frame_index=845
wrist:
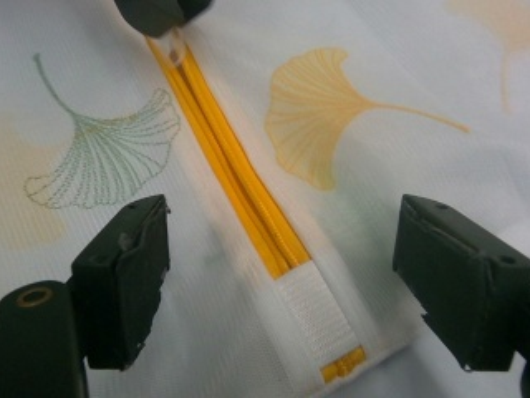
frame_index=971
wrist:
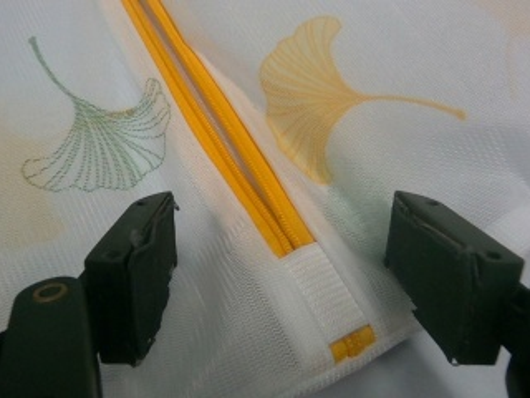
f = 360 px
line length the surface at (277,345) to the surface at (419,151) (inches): 3
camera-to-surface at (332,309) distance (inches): 3
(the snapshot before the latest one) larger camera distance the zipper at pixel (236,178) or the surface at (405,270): zipper at pixel (236,178)
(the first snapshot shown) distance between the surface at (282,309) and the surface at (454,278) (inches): 2
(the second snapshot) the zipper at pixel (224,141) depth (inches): 5
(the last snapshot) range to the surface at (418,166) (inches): 4
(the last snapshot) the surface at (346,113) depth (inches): 5
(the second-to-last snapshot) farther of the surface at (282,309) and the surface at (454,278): surface at (282,309)
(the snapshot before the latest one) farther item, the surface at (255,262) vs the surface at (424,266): surface at (255,262)
